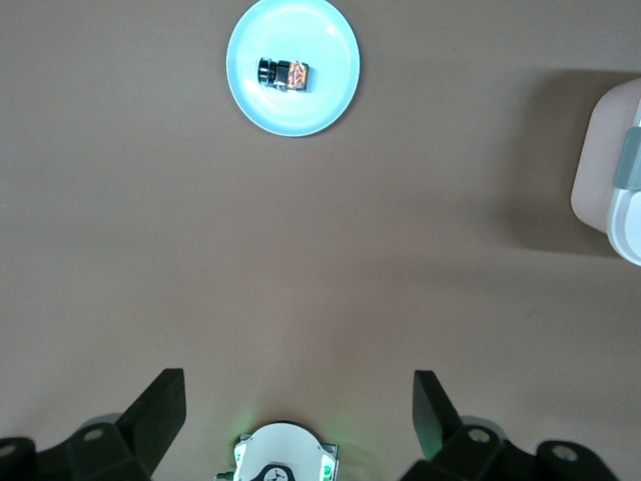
The picture puts point (x=601, y=117) at a depth of four hundred ninety-nine millimetres.
The distance from point (x=610, y=157) to point (x=41, y=98) is seven hundred ninety-five millimetres.
The nearer to the camera, of point (x=610, y=157) and point (x=322, y=52), is point (x=610, y=157).
A straight line from point (x=495, y=165) to point (x=238, y=134) would be three hundred eighty-two millimetres long.
From the lens, point (x=238, y=134) is about five hundred eighty-two millimetres away.
distance from point (x=322, y=52) to point (x=285, y=70) is roughly fifty-nine millimetres
The z-distance from the camera to point (x=285, y=70) is five hundred twenty-five millimetres.
The distance from the camera to point (x=41, y=98) is five hundred eighty-seven millimetres.
